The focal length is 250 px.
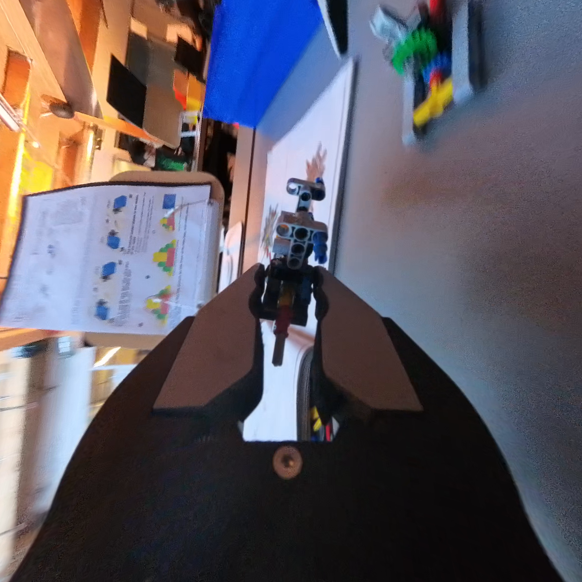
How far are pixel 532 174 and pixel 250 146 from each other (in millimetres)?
538

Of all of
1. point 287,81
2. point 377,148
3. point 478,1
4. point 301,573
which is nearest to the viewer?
point 301,573

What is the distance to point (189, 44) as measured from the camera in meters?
3.495

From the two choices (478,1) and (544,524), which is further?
(478,1)

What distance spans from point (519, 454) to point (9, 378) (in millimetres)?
6525

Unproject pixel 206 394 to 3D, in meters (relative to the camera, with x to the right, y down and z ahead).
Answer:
(-0.023, 0.028, 0.066)

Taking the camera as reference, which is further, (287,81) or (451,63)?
(287,81)

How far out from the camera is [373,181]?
186 mm

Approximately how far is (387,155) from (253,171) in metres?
0.377

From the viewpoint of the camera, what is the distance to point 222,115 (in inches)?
18.60

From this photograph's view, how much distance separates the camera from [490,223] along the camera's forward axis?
0.376 feet

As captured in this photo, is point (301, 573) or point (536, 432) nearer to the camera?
point (301, 573)

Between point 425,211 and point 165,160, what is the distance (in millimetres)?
2082

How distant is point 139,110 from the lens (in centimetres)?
155.8

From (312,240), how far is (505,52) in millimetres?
128

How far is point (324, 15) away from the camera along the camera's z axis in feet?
0.474

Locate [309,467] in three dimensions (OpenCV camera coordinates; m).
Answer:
(0.004, 0.035, 0.049)

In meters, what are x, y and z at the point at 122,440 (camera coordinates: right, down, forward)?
(-0.039, 0.034, 0.057)

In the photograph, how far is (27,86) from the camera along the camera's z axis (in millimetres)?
4022

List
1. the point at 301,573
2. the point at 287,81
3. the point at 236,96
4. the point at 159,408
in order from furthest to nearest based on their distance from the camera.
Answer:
the point at 236,96
the point at 287,81
the point at 159,408
the point at 301,573

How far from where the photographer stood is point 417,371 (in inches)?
2.89

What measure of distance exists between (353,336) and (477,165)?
112mm

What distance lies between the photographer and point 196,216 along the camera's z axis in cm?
45.8
